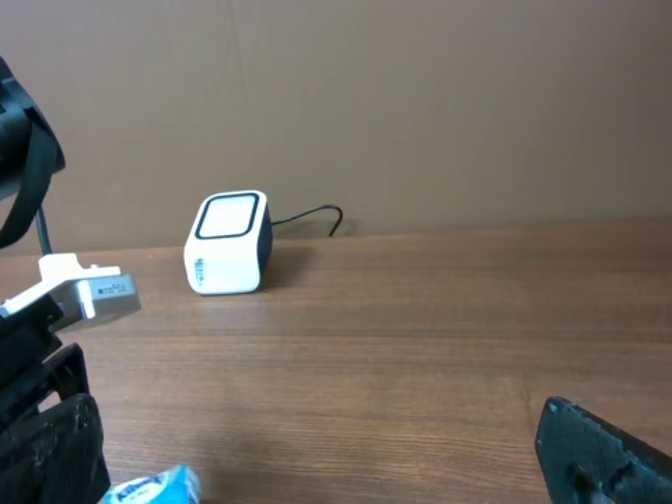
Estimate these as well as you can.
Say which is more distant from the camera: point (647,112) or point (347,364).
Point (647,112)
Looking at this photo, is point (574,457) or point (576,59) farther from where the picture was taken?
Point (576,59)
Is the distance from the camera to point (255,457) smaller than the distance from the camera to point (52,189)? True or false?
True
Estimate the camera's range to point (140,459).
0.323 meters
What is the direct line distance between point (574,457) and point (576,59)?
0.559 meters
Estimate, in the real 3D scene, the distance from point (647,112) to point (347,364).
0.461 meters
